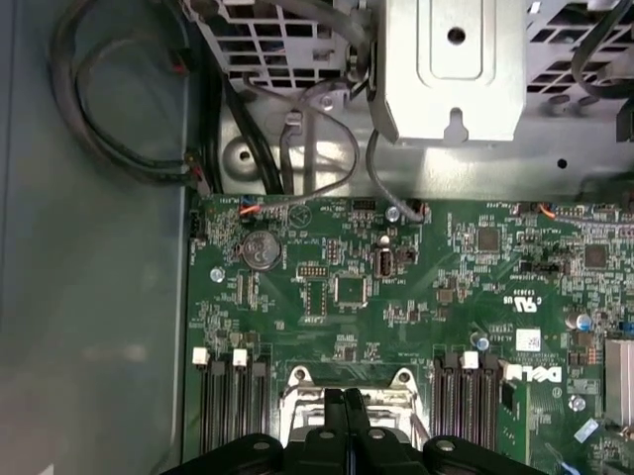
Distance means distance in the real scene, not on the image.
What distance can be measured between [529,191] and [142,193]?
206 mm

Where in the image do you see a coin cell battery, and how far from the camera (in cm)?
(264,248), 20.8 cm

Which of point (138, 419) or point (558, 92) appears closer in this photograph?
point (138, 419)

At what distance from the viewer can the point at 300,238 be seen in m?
0.213

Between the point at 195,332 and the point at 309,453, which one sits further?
the point at 195,332

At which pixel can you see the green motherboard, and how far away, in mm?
(416, 297), 211 mm

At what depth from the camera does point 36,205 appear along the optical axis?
0.104 meters

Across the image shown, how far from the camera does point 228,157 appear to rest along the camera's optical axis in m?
0.231

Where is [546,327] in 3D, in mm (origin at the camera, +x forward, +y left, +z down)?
(209, -124, 45)

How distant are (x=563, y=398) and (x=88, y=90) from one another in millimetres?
258

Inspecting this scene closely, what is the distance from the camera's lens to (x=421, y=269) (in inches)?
8.33

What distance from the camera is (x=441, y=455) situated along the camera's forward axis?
9.9cm

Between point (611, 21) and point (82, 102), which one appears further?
point (611, 21)

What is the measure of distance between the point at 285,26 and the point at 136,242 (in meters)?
0.109

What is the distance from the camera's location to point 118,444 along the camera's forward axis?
150mm

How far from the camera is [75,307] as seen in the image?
0.122 meters

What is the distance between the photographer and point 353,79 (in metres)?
0.154

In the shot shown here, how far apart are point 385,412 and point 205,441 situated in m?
0.097

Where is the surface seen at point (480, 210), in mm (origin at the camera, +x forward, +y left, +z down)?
(212, -89, -18)
